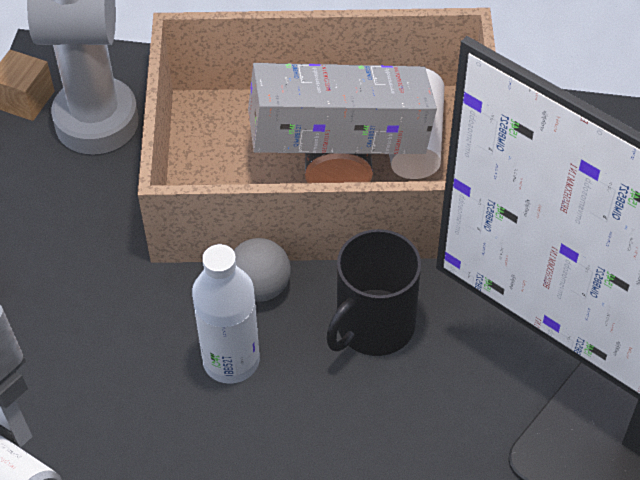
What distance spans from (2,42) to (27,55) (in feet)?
3.937

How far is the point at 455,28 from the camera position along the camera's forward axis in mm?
1517

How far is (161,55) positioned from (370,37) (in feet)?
0.785

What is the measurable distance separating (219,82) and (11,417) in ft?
2.083

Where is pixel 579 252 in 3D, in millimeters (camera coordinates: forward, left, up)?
(1128, -219, -11)

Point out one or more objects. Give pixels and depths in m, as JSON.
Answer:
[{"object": "block", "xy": [24, 84], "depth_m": 1.537}, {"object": "bottle", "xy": [226, 317], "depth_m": 1.262}]

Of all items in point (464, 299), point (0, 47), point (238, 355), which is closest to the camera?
point (238, 355)

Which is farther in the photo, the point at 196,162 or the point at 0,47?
the point at 0,47

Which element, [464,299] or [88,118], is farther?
[88,118]

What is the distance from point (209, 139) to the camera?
154.9 cm

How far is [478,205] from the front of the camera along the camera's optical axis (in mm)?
1182

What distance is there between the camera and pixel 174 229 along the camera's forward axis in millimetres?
1403

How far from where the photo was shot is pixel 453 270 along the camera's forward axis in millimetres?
1283

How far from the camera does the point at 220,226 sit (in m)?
1.399

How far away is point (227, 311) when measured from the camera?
1258 millimetres

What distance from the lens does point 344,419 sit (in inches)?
52.63

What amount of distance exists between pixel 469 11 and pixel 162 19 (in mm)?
345

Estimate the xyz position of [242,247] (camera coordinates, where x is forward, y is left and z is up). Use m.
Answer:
(1.387, 0.080, -0.008)
